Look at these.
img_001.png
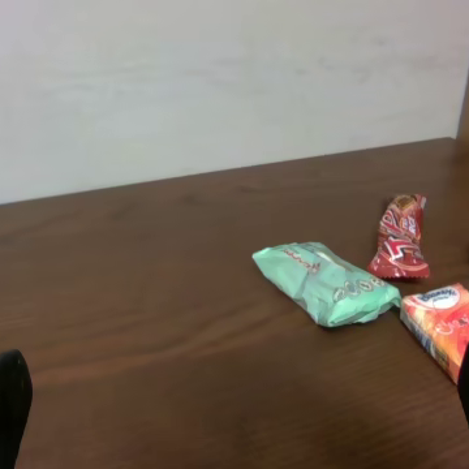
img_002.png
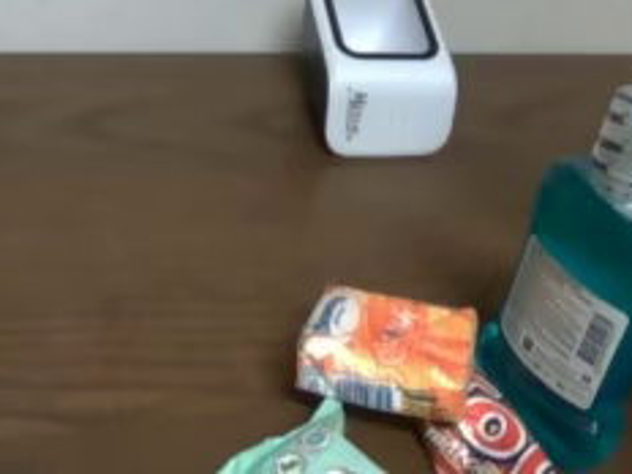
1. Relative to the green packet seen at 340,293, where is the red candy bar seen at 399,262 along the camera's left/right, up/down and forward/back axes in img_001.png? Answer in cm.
6.3 centimetres right, 2.1 centimetres up and 4.6 centimetres forward
